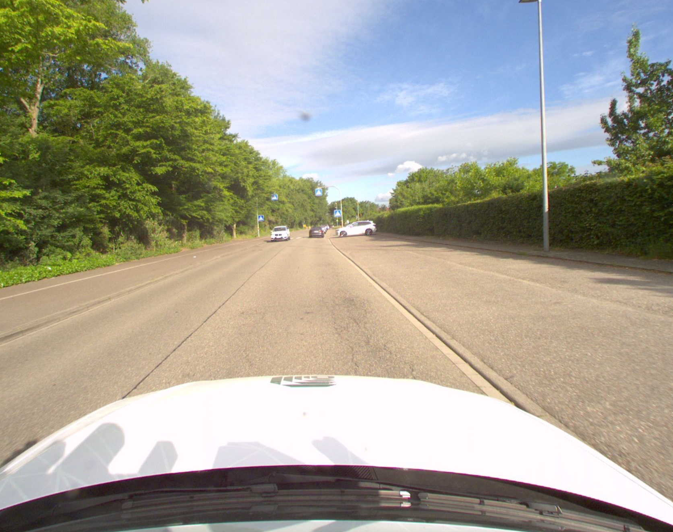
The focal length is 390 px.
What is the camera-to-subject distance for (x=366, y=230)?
146ft

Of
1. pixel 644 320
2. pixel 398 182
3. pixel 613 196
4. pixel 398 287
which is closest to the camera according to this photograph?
pixel 644 320

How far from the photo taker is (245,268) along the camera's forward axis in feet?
46.3

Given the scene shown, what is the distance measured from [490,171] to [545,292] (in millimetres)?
16836

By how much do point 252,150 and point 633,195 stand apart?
4492 cm

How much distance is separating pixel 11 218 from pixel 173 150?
35.4ft

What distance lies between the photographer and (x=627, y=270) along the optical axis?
9.03 meters

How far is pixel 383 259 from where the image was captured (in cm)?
1494

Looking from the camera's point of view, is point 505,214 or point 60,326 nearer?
point 60,326

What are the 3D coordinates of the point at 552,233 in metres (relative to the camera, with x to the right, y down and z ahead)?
(7.65, -1.23, 14.92)

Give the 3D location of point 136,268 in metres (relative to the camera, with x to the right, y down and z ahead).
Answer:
(-8.00, 0.11, 14.89)

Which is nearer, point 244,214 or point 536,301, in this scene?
point 536,301

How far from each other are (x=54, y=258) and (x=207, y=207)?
20325 millimetres

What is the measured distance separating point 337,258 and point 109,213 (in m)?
11.9

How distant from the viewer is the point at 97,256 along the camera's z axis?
1669 cm

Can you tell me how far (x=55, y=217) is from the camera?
49.3 ft

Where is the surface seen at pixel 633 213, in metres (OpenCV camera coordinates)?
(7.79, -1.42, 11.21)

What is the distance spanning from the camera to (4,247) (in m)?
12.1

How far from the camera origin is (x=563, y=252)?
494 inches

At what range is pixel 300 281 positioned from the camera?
33.6 feet

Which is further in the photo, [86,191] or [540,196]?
[86,191]

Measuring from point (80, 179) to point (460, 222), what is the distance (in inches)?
809

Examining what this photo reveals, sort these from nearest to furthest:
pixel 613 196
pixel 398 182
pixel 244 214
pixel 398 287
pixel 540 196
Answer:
pixel 398 287, pixel 613 196, pixel 540 196, pixel 244 214, pixel 398 182
